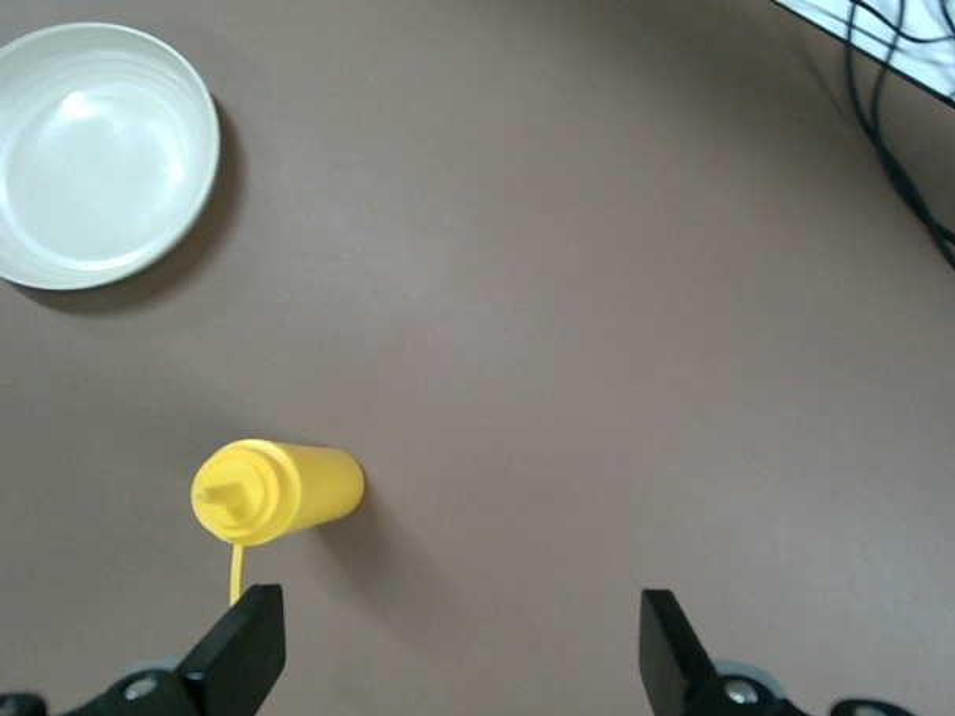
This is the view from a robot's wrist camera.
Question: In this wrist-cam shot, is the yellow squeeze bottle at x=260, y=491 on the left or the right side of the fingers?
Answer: Easy: left.

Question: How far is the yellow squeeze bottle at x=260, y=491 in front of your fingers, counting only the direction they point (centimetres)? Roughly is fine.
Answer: The yellow squeeze bottle at x=260, y=491 is 10 centimetres ahead.

